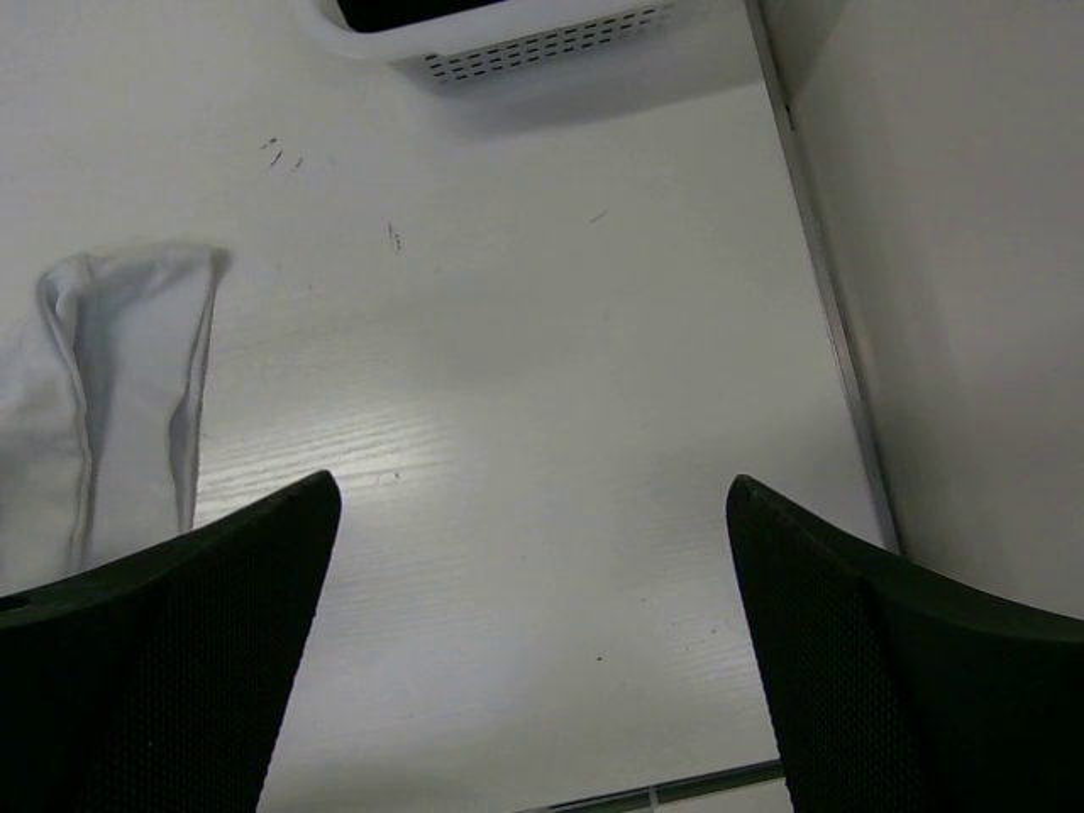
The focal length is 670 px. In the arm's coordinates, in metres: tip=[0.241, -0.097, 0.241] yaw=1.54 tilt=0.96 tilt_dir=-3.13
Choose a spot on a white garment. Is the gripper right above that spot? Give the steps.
White garment: pixel (104, 371)
Spot straight below the gripper: (569, 469)
Error right in the picture ≈ -0.277 m
Error up in the picture ≈ 0.055 m
Picture right, in the arm's axes = (cos(yaw), sin(yaw)) = (cos(1.54), sin(1.54)) = (0.031, 1.000)
Picture up, in the arm's axes = (-sin(yaw), cos(yaw)) = (-1.000, 0.031)
Move = error right × picture right + error up × picture up = -0.277 × (0.031, 1.000) + 0.055 × (-1.000, 0.031) = (-0.064, -0.275) m
Target = tip + move = (0.241, -0.097) + (-0.064, -0.275) = (0.177, -0.372) m
Length of the move = √((-0.064)² + (-0.275)²) = 0.282 m
Lined up (within 0.02 m)? 0.282 ≥ 0.02, so no
